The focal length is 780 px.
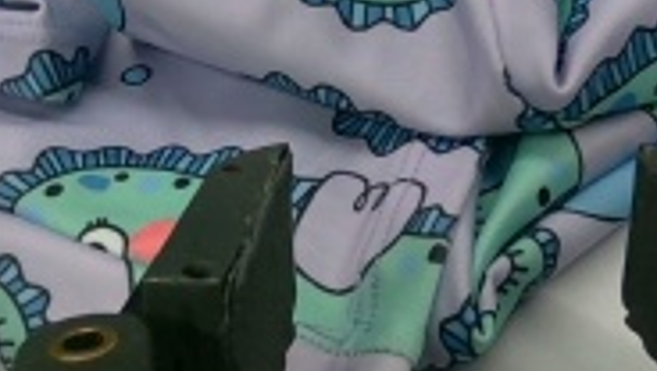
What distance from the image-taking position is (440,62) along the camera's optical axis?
0.422 ft

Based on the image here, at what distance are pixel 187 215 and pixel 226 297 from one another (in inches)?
0.61

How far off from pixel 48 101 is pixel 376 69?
6.6cm

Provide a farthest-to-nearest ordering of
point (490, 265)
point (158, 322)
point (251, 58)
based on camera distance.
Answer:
point (251, 58)
point (490, 265)
point (158, 322)

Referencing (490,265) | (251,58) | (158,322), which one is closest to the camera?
(158,322)

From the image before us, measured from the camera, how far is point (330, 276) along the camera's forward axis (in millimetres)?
121

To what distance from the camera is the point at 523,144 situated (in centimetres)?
13.1

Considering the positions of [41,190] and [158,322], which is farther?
[41,190]

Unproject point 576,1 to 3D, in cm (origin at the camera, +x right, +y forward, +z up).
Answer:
(4.3, 13.0, 3.2)

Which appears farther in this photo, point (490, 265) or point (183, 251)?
point (490, 265)

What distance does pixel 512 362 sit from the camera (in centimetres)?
12.3

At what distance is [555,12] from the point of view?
12.7cm

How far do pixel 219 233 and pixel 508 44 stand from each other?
65 millimetres

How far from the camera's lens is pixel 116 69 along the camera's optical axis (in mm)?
161

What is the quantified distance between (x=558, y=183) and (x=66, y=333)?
3.39 inches

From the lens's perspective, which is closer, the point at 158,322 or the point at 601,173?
the point at 158,322

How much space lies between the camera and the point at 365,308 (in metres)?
0.114

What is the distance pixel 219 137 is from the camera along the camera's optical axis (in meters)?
0.148

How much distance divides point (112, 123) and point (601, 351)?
97mm

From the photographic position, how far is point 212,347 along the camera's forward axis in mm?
69

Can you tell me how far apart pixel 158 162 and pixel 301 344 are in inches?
1.81

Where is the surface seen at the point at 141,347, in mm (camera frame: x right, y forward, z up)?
(-15, 66, -13)

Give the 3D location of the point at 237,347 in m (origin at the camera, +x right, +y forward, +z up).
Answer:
(-0.008, 0.071, -0.015)
